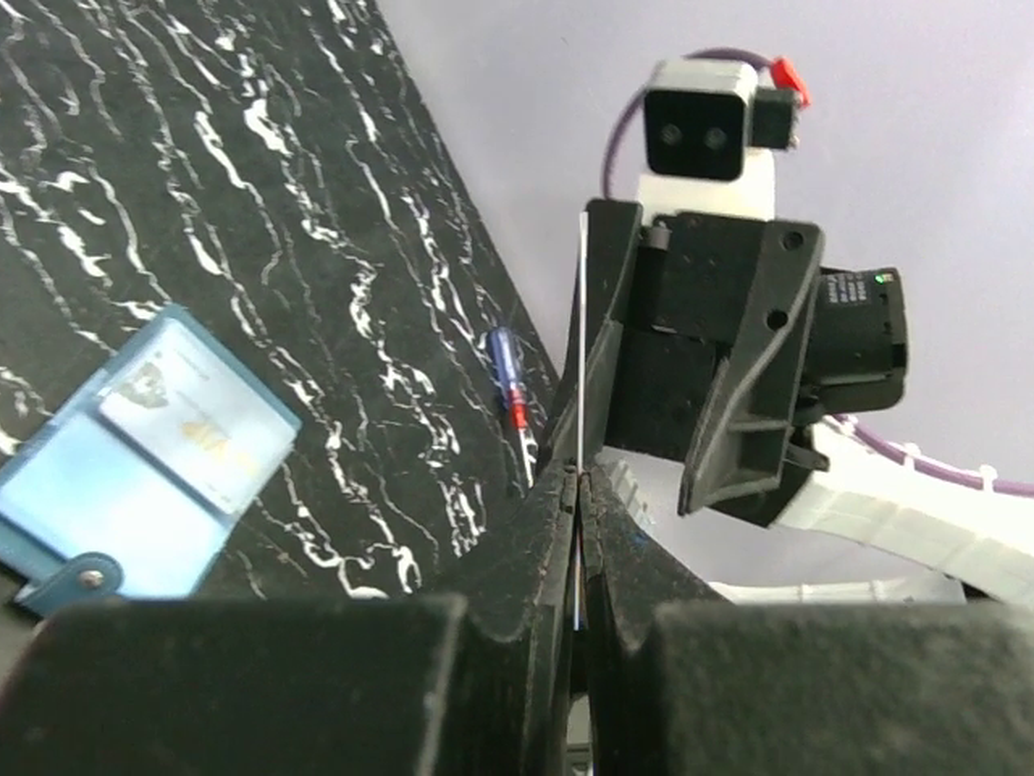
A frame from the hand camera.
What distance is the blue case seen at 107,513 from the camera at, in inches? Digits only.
12.7
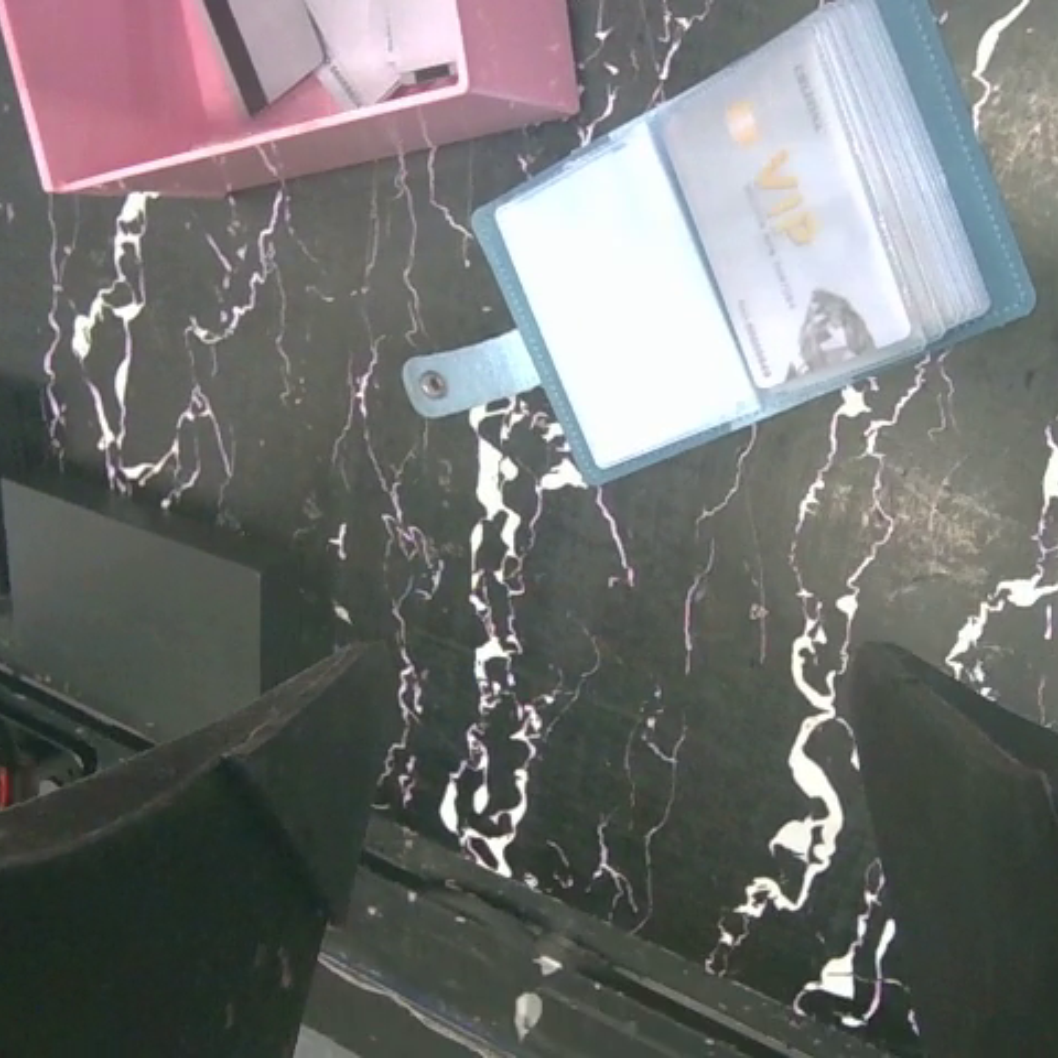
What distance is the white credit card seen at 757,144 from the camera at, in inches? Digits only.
10.9
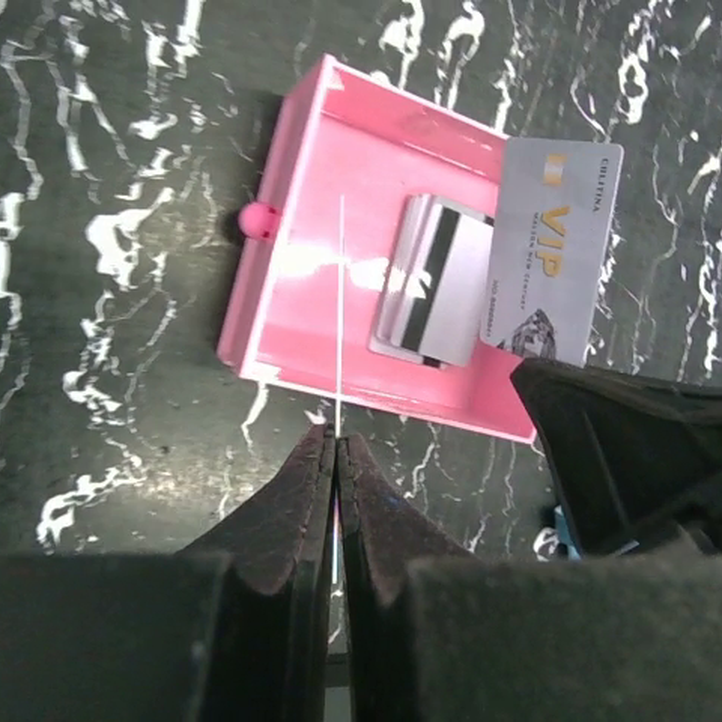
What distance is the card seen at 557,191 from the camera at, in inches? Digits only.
9.9
